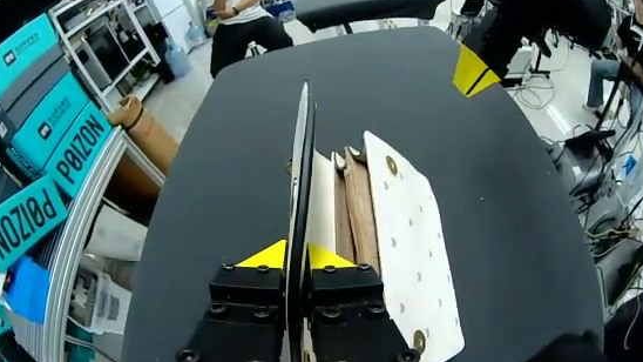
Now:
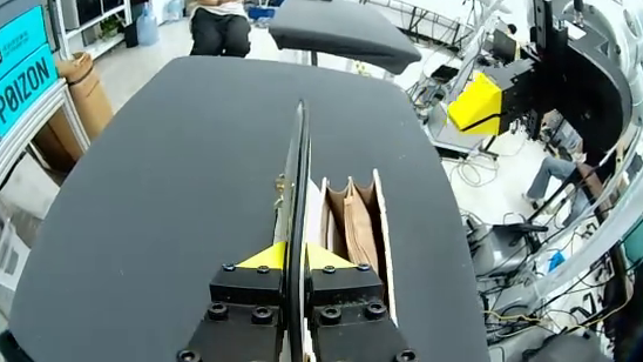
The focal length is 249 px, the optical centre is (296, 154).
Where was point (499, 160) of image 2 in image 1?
[551, 77]
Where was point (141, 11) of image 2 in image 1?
[165, 47]
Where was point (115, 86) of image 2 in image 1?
[169, 120]
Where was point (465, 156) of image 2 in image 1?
[520, 82]
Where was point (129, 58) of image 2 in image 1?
[172, 92]
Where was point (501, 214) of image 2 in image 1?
[570, 128]
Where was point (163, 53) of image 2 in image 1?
[202, 77]
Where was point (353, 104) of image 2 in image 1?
[401, 55]
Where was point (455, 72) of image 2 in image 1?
[482, 1]
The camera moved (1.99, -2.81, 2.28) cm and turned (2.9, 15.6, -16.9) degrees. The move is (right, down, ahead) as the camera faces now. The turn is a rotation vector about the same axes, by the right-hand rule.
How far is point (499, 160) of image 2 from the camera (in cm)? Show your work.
In image 1: (551, 77)
Lens distortion: too large to triangulate
Depth by eye ≈ 183.8 cm
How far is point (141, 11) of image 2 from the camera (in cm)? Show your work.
In image 1: (165, 47)
Lens distortion: too large to triangulate
Depth by eye ≈ 263.5 cm
